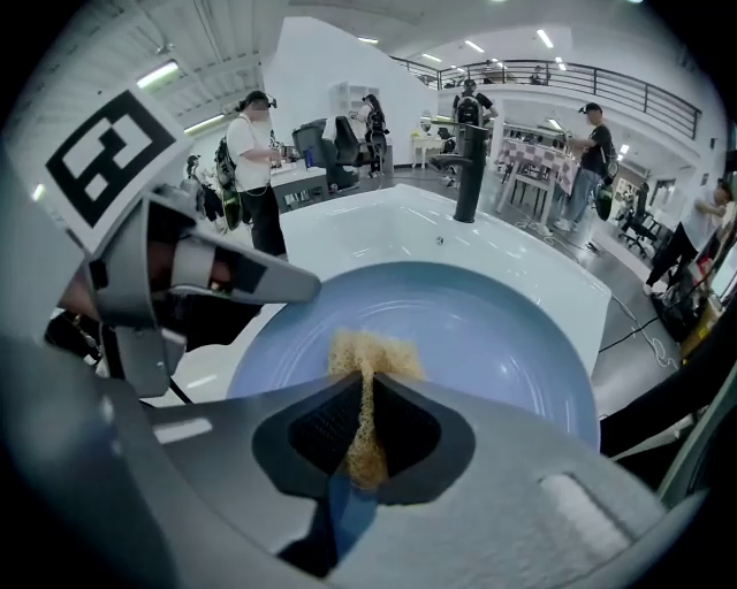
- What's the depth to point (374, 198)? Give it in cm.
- Estimated at 46.2 cm.
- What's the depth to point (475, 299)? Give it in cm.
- Estimated at 14.2 cm.
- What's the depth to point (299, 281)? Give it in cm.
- Estimated at 11.3 cm.
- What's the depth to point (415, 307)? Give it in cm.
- Estimated at 15.6 cm.
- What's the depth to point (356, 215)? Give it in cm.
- Estimated at 39.8 cm.
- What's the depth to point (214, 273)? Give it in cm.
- Estimated at 7.4 cm.
